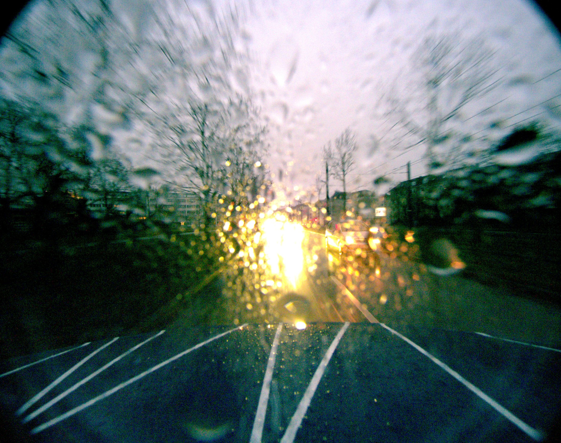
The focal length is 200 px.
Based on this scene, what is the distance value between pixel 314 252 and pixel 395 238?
9517 millimetres

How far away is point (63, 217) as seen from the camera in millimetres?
43939

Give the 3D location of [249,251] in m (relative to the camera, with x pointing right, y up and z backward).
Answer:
(-1.85, -1.63, -11.47)

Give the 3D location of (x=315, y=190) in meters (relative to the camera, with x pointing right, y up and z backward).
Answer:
(4.80, 4.61, -27.78)

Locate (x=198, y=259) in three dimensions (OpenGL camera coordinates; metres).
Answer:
(-3.44, -1.47, -8.16)

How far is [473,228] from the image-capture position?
26.0 metres

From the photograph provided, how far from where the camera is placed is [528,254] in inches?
315

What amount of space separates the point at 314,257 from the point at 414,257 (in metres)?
3.89

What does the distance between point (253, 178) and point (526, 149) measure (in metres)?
33.8

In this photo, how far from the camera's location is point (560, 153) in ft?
75.0

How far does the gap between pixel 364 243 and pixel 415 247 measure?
3846 mm

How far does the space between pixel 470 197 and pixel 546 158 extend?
39.0 feet

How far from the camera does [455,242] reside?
41.0 ft

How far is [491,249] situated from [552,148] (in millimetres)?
26282

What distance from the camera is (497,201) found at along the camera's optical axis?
1131 inches

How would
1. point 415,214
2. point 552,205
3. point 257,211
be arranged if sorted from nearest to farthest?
point 552,205 → point 415,214 → point 257,211

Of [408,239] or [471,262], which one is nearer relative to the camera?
[471,262]

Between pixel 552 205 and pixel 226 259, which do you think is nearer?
pixel 226 259

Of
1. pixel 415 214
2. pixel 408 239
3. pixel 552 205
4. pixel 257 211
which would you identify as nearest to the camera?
pixel 408 239

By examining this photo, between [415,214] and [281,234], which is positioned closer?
[281,234]

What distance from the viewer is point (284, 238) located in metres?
17.7

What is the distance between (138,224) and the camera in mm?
33961

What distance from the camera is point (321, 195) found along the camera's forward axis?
27.9 metres
